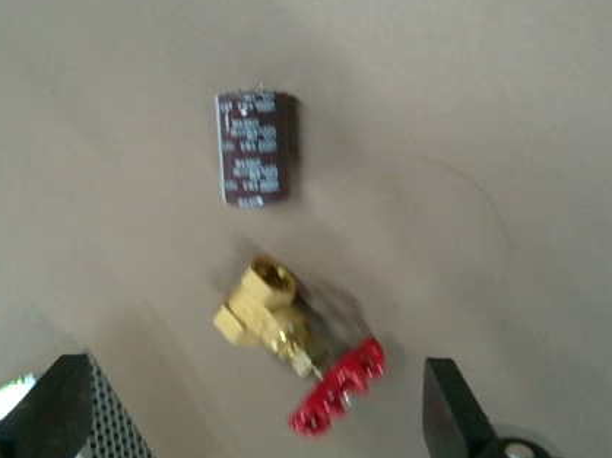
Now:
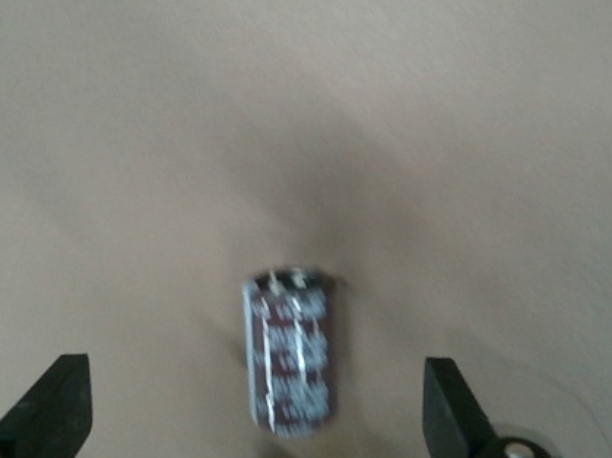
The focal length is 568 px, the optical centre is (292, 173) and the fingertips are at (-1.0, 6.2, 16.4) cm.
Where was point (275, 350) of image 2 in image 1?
[236, 137]
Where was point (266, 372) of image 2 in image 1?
[231, 158]
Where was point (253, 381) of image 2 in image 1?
[221, 166]
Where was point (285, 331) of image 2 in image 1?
[244, 122]
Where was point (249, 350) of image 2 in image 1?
[219, 145]
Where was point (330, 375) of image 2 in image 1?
[279, 158]
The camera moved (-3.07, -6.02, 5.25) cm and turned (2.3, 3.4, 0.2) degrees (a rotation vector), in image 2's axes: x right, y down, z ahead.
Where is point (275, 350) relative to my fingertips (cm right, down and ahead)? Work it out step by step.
Match in image 1: (236, 137)
Lens distortion: small
With the camera's turn undone = (236, 137) rotated by (-2.3, -3.4, -0.2) degrees = (202, 160)
Disparity in y = 160 − 350 = -190 px
Pixels from centre = 160 − 173 = -13 px
Depth = (focal length × move down − pixels from centre × move ahead) / disparity = (568 × (-6.02) − (-13) × 5.25) / (-190) = (-3419.36 − (-68.25)) / (-190) = -3351.11 / (-190) = 17.6 cm
Right of the camera = (x − centre x) × depth / focal length = (275 − 292) × 17.6 / 568 = -0.5 cm
Down from the camera = (y − centre y) × depth / focal length = (350 − 173) × 17.6 / 568 = 5.5 cm
From the fingertips = (right, down, depth) − fingertips = (-0.5, 5.5, 17.6) − (-1.0, 6.2, 16.4) = (0.5, -0.7, 1.2) cm
Would the fingertips close on that exact spot? maybe
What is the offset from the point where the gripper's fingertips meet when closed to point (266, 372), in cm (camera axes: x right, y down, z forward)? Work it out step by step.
Match in image 1: (231, 158)
Lens distortion: small
With the camera's turn undone = (231, 158) rotated by (-2.3, -3.4, -0.2) degrees = (197, 181)
Disparity in y = 181 − 372 = -191 px
Pixels from centre = 181 − 173 = 8 px
Depth = (focal length × move down − pixels from centre × move ahead) / disparity = (568 × (-6.02) − 8 × 5.25) / (-191) = (-3419.36 − 42) / (-191) = -3461.36 / (-191) = 18.1 cm
Right of the camera = (x − centre x) × depth / focal length = (266 − 292) × 18.1 / 568 = -0.8 cm
Down from the camera = (y − centre y) × depth / focal length = (372 − 173) × 18.1 / 568 = 6.3 cm
From the fingertips = (right, down, depth) − fingertips = (-0.8, 6.3, 18.1) − (-1.0, 6.2, 16.4) = (0.2, 0.1, 1.7) cm
Would the fingertips close on that exact spot? no
